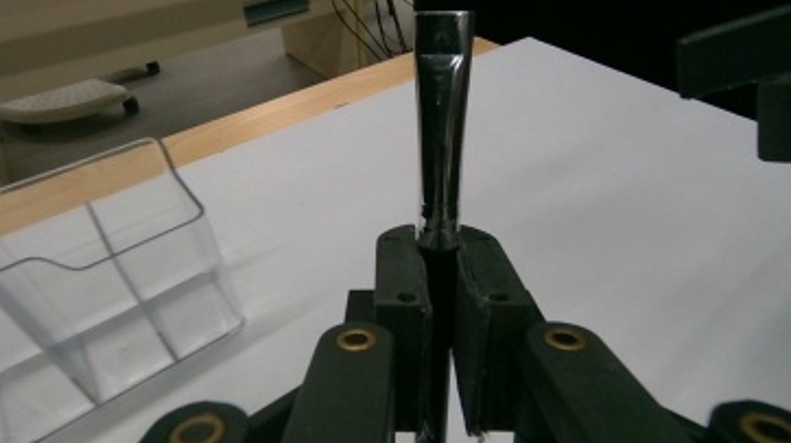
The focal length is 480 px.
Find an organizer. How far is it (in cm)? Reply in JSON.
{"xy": [77, 291], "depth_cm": 19.9}
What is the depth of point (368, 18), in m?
1.703
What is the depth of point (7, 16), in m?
1.071
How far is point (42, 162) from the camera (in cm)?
152.3
